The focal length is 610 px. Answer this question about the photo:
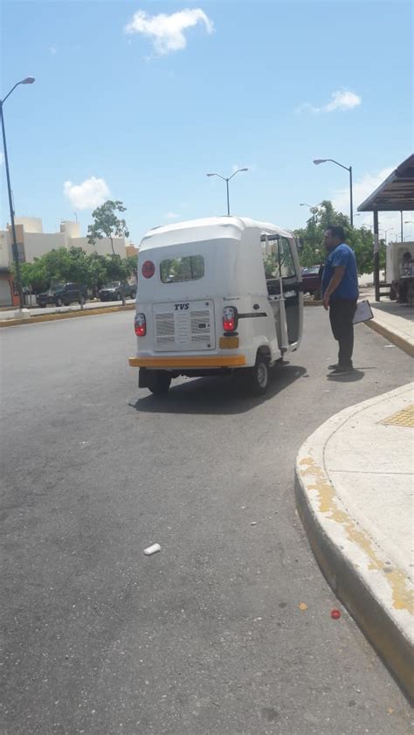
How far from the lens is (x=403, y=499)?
12.1ft

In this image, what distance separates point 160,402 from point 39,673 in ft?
17.7

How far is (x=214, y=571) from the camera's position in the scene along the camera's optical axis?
11.0 ft

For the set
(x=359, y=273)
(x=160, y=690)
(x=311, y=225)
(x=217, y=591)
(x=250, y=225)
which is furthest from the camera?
(x=311, y=225)

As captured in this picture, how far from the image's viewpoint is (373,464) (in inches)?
170

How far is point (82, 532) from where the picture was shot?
3.97 m

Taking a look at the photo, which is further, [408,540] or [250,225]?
[250,225]

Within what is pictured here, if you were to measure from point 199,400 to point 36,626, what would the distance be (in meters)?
5.08

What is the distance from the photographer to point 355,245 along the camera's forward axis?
30.4m

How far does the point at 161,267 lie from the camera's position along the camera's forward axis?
7.87m

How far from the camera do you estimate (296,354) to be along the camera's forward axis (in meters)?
11.3

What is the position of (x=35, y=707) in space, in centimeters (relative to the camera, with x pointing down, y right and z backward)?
(133, -67, -240)

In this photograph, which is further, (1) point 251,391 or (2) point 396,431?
(1) point 251,391

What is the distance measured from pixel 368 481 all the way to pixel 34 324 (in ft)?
78.4

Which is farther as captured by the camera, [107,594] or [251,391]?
[251,391]

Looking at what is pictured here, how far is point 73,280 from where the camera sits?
38.2m

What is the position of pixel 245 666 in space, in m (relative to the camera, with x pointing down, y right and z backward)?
(1.24, 0.16, -2.54)

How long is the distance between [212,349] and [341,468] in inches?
135

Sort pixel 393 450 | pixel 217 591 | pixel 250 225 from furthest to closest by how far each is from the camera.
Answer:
pixel 250 225 > pixel 393 450 > pixel 217 591

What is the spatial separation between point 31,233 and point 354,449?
61105mm

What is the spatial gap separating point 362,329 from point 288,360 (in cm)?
510

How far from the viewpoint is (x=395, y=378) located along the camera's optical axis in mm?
8047

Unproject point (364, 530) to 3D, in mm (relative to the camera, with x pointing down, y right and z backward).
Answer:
(863, 833, -3248)
